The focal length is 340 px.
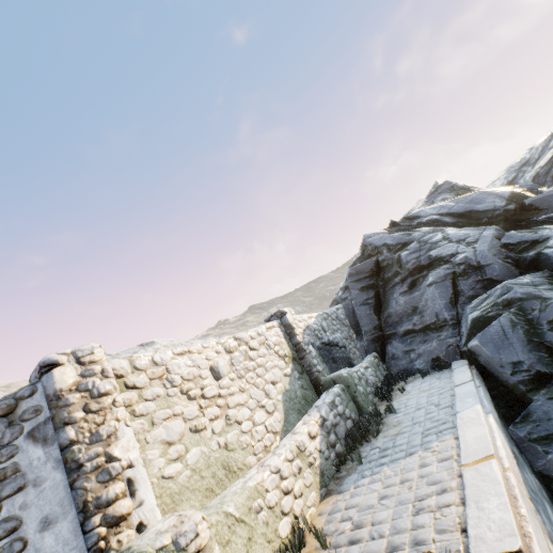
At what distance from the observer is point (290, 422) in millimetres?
7137

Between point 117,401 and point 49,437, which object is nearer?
point 49,437

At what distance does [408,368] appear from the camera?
416 inches

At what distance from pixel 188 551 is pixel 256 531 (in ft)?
3.83

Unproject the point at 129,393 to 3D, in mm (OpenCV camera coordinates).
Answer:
(-1916, 1512, 4433)

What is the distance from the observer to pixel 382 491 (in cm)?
459

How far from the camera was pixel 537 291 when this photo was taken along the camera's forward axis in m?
7.38

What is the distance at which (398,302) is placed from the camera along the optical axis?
10864 millimetres

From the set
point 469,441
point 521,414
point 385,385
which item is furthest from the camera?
point 385,385

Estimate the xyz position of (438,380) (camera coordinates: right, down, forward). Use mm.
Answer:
(3787, 2438, 8352)

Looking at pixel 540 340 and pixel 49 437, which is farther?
pixel 540 340

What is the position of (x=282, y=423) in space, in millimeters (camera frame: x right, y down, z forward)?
(95, 2874, 6871)

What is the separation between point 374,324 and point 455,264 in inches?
147

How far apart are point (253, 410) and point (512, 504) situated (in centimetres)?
403

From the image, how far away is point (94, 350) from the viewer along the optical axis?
4.09 m

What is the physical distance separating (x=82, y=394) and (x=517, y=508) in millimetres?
4356

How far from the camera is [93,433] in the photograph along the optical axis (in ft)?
12.1

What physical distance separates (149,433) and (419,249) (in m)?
8.89

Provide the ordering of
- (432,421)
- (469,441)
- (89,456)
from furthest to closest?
(432,421) > (469,441) > (89,456)

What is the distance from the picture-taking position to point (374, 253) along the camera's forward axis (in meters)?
12.4

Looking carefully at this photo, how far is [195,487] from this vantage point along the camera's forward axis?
456 cm

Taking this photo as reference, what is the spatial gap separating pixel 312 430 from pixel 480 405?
2678 mm

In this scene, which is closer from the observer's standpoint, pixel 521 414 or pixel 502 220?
pixel 521 414
